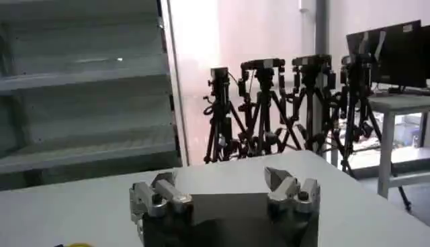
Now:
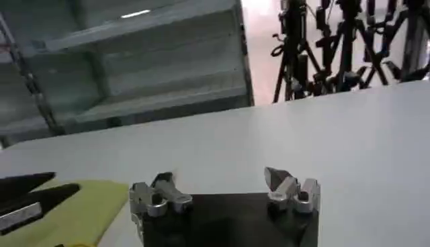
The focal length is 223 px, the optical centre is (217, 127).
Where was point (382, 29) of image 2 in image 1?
[291, 99]
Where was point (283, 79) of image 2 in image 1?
[214, 135]
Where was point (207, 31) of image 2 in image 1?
[145, 87]
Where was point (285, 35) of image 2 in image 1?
[214, 98]
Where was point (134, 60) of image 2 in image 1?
[64, 108]
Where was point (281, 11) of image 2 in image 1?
[211, 78]
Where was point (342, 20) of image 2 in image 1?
[260, 90]
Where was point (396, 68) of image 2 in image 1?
[304, 131]
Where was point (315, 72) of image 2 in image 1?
[240, 131]
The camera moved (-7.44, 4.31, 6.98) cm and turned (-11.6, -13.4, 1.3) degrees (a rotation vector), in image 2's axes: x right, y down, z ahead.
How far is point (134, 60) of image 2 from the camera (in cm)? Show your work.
Match in image 1: (64, 108)
Lens distortion: small
With the camera's turn undone = (64, 108) rotated by (11.6, 13.4, -1.3) degrees = (127, 69)
Disparity in y = 69 - 60 = 9 px, too small to triangulate
Depth by eye ~ 137.0 cm
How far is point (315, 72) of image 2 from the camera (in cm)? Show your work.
Match in image 1: (240, 131)
Lens distortion: small
With the camera's turn undone = (240, 131) rotated by (11.6, 13.4, -1.3) degrees = (296, 83)
Disparity in x = 296 - 315 = -19 px
Pixels from centre = 296 - 217 = 79 px
Depth = (focal length * move right - pixels from centre * move ahead) / disparity = (223 * (-7.44) - 79 * 6.98) / (-19) = (-1659.12 - 551.42) / (-19) = -2210.54 / (-19) = 116.3 cm
